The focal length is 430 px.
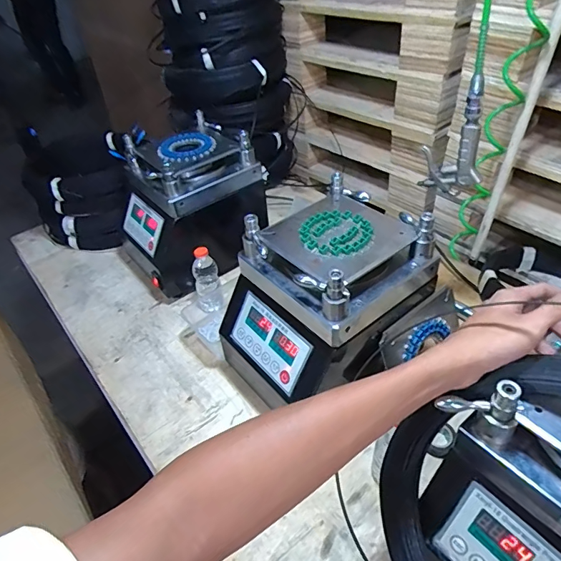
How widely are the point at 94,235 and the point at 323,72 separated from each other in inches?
32.46

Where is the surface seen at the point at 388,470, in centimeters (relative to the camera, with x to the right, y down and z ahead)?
(11.7, 20.6, 46.5)

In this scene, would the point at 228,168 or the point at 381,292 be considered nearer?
the point at 381,292

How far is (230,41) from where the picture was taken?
1070 mm

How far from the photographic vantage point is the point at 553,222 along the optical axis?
0.903m

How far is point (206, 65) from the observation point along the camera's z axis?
108.7 centimetres

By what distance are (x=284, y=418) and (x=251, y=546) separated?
33.7 centimetres

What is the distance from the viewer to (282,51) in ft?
3.920

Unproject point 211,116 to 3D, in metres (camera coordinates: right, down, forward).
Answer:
(-0.183, -0.434, 1.139)

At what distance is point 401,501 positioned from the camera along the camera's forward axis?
0.458 meters

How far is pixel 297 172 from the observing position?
143.1cm

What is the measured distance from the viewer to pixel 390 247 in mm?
588

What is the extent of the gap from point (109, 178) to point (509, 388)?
972 mm

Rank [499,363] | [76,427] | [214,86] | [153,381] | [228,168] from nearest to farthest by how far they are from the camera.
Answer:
[499,363]
[153,381]
[228,168]
[214,86]
[76,427]

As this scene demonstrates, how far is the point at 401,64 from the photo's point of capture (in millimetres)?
989

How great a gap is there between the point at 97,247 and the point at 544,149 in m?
1.069

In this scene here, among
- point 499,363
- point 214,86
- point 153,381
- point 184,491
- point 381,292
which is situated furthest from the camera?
point 214,86

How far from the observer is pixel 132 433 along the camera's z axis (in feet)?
2.427

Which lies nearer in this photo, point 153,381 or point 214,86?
point 153,381

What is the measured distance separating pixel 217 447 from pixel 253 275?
360mm

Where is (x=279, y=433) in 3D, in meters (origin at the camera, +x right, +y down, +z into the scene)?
(-0.001, 0.119, 0.333)

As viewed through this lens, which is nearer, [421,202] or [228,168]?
[228,168]

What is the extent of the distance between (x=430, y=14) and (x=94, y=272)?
3.089ft
